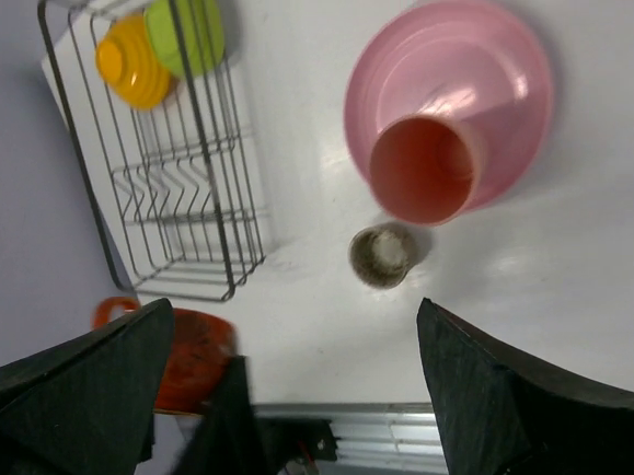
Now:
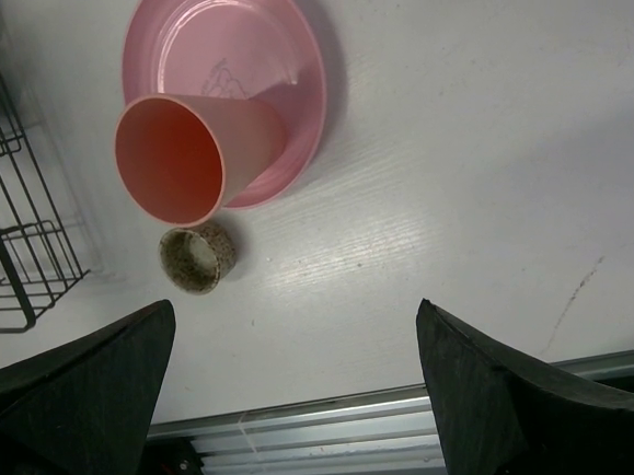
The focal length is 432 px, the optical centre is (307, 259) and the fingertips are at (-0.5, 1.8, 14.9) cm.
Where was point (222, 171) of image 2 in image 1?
[472, 183]
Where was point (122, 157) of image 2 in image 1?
[376, 164]
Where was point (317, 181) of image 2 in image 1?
[518, 196]
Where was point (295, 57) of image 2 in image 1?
[516, 83]
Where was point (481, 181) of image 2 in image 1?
out of view
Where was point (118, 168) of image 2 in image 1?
[373, 172]
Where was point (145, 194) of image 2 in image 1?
[387, 196]
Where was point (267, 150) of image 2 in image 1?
[484, 166]
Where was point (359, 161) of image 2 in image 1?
[564, 179]
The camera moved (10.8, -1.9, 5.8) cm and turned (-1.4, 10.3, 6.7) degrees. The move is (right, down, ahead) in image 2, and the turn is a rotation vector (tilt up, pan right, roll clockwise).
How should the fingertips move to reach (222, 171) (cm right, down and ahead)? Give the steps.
Match in image 1: (472, 183)
Lens distortion: small
Corrected for the turn = (472, 183) rotated by (1.4, -10.3, -6.7) degrees = (379, 162)
Disparity in x = 379 - 222 = 157 px
Pixels from centre = 379 - 307 = 72 px
Depth = (focal length × move right - pixels from centre × move ahead) / disparity = (432 × 10.8 - 72 × 5.8) / 157 = (4665.6 - 417.6) / 157 = 4248 / 157 = 27.1 cm
Right of the camera = (x - centre x) × depth / focal length = (222 - 307) × 27.1 / 432 = -5.3 cm
Down from the camera = (y - centre y) × depth / focal length = (171 - 259) × 27.1 / 432 = -5.5 cm
From the fingertips = (right, down, depth) - fingertips = (-5.3, -5.5, 27.1) - (-0.5, 1.8, 14.9) = (-4.8, -7.3, 12.2) cm
Between the fingers? no
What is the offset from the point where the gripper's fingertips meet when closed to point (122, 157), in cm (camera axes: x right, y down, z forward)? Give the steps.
Match in image 1: (376, 164)
Lens distortion: small
Corrected for the turn = (376, 164) rotated by (1.4, -10.3, -6.7) degrees = (286, 151)
Disparity in x = 286 - 122 = 164 px
Pixels from centre = 286 - 307 = -21 px
Depth = (focal length × move right - pixels from centre × move ahead) / disparity = (432 × 10.8 - (-21) × 5.8) / 164 = (4665.6 - (-121.8)) / 164 = 4787.4 / 164 = 29.2 cm
Right of the camera ≈ -12.7 cm
Down from the camera ≈ -7.0 cm
From the fingertips = (right, down, depth) - fingertips = (-12.7, -7.0, 29.2) - (-0.5, 1.8, 14.9) = (-12.2, -8.8, 14.3) cm
Between the fingers? no
